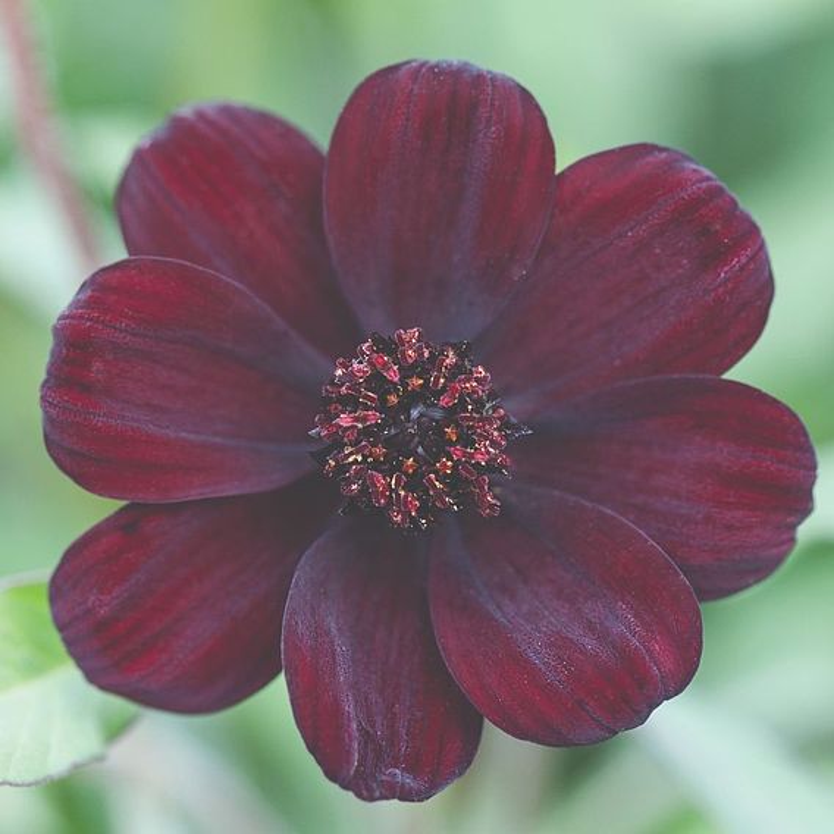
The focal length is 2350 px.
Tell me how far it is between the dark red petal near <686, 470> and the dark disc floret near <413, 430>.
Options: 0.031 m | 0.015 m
0.015 m
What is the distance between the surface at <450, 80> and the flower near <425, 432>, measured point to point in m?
0.020 m
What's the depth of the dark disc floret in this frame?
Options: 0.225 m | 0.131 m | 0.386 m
0.131 m
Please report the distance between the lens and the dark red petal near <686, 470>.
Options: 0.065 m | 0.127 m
0.127 m
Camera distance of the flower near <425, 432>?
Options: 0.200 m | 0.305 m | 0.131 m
0.131 m
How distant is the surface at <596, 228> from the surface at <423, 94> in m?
0.012 m
